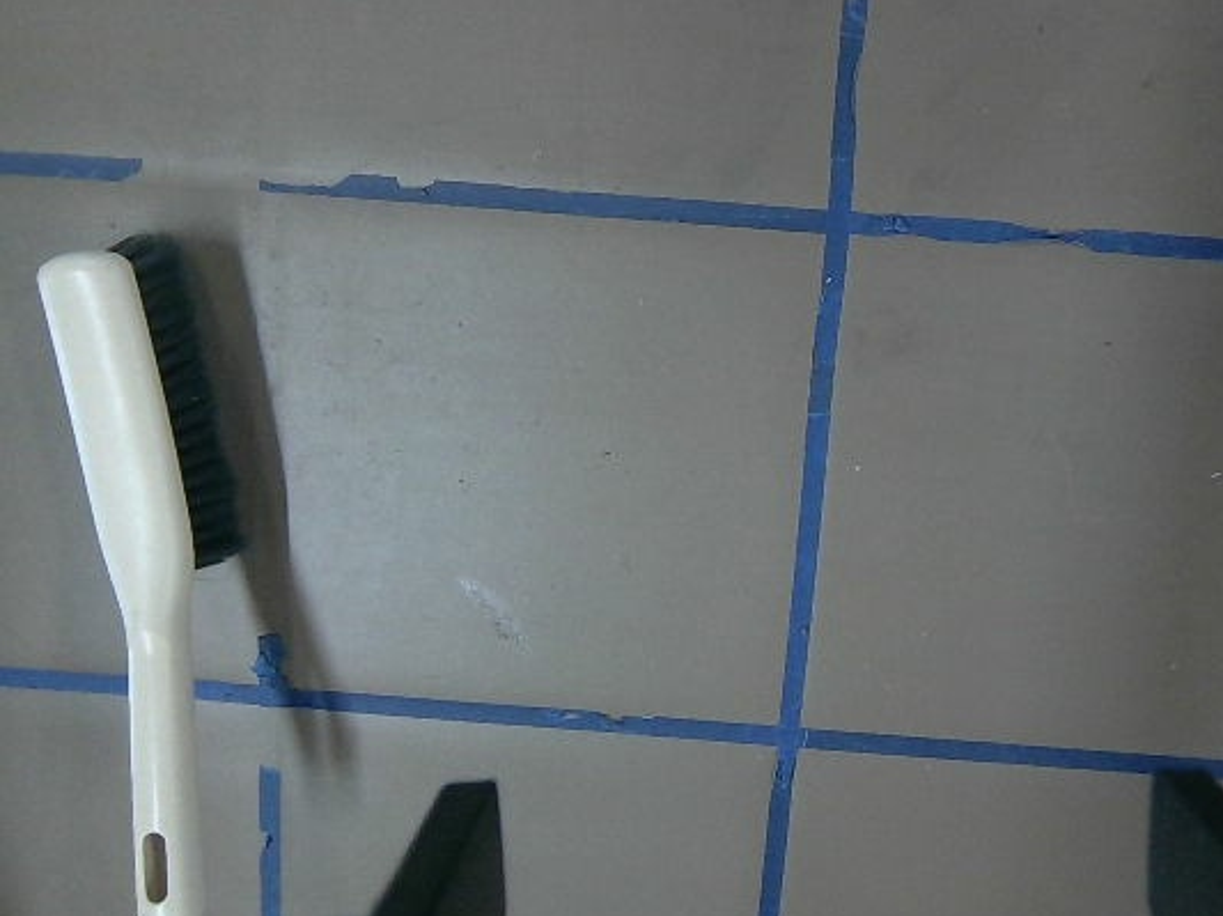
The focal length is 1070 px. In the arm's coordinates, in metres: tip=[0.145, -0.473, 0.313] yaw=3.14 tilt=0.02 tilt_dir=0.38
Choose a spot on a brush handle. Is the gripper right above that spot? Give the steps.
Brush handle: pixel (88, 288)
Where the gripper would land: (780, 460)
Offset right in the image: about -0.268 m
Offset up in the image: about 0.083 m
Image right, in the arm's axes = (cos(yaw), sin(yaw)) = (cos(3.14), sin(3.14)) = (-1.000, 0.002)
Image up, in the arm's axes = (-sin(yaw), cos(yaw)) = (-0.002, -1.000)
Move = offset right * image right + offset up * image up = -0.268 * (-1.000, 0.002) + 0.083 * (-0.002, -1.000) = (0.268, -0.084) m
Goal = tip + move = (0.145, -0.473) + (0.268, -0.084) = (0.413, -0.557) m
Distance to move = sqrt(0.268^2 + (-0.084)^2) = 0.281 m
Lined up (within 0.02 m)? 0.281 >= 0.02, so no
